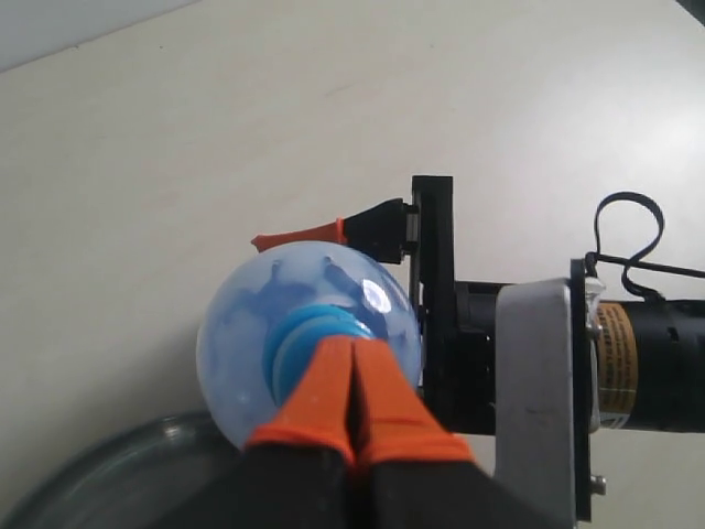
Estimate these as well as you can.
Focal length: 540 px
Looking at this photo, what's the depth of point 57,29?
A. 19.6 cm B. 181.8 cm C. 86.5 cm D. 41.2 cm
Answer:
D.
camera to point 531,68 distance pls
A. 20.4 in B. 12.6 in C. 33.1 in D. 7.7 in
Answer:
A.
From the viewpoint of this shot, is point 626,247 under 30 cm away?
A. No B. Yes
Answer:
A.
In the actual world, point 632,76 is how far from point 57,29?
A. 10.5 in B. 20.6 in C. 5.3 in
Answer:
B.
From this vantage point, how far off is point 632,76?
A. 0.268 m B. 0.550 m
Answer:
B.
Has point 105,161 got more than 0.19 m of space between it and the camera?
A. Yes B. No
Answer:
A.
